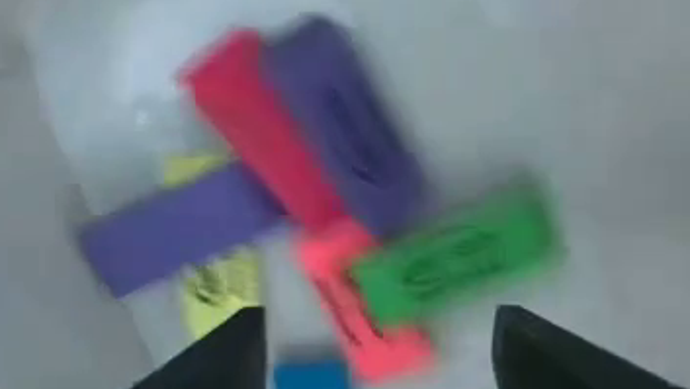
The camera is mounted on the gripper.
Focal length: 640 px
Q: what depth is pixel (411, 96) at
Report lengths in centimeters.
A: 15.6
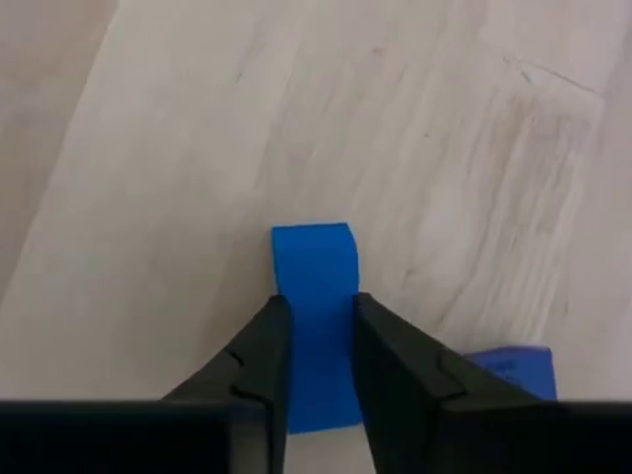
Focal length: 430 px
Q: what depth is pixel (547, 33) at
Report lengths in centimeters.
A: 10.9
